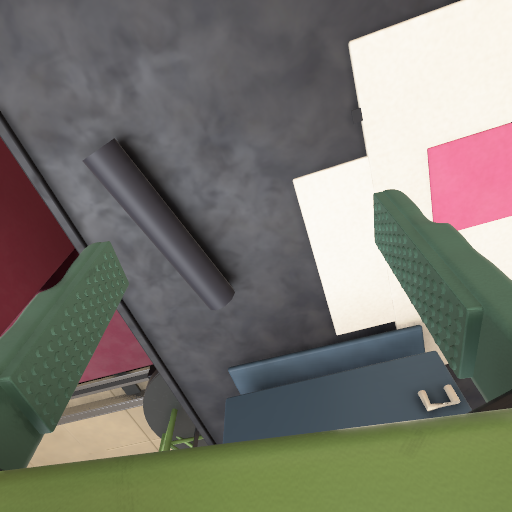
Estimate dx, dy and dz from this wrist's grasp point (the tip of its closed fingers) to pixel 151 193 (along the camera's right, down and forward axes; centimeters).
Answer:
(-9.4, -5.4, 19.7)

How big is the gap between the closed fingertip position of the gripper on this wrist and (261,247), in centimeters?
25.7

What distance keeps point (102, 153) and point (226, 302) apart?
19.3 cm

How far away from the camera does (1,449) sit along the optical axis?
0.275 ft

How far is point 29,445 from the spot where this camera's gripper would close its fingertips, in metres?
0.093

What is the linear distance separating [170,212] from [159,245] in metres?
0.035

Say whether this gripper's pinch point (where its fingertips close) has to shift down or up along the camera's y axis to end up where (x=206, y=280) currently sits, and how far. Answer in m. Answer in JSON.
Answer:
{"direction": "down", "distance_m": 0.032}

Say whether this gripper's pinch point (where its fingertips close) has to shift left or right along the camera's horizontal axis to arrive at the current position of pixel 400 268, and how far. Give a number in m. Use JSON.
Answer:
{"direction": "right", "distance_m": 0.052}

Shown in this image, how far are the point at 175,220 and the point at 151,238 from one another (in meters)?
0.030

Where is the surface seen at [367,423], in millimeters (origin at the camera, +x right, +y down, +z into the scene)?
(114, 171, 368)

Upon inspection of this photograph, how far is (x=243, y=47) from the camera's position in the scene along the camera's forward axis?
0.304m

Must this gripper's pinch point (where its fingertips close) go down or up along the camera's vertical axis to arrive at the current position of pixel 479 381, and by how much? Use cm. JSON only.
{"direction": "down", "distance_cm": 3.5}

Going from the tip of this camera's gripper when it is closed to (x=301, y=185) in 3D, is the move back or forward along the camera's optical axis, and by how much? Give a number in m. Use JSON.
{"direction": "forward", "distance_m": 0.216}

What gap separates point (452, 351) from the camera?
0.086 metres

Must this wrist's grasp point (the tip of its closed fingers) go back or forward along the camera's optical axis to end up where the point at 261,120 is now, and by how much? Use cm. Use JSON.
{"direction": "forward", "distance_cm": 18.8}

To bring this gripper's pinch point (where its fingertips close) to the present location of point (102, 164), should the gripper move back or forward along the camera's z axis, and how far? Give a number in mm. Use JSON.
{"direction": "forward", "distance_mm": 171}

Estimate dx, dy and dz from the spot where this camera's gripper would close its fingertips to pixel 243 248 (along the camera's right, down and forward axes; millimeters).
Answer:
(-9, -3, 257)

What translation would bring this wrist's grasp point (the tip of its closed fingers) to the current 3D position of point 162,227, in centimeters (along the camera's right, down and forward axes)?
(-8.6, -2.2, 20.5)

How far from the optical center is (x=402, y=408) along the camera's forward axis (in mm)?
370

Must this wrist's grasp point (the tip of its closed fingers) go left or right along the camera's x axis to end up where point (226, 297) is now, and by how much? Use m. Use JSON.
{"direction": "left", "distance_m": 0.027}
